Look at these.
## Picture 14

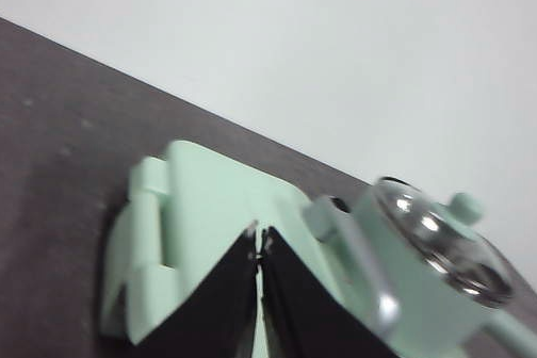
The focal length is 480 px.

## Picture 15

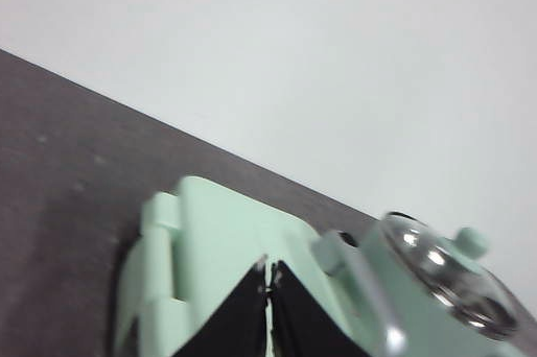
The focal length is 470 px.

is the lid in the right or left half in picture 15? Right
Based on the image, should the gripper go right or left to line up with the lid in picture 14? Right
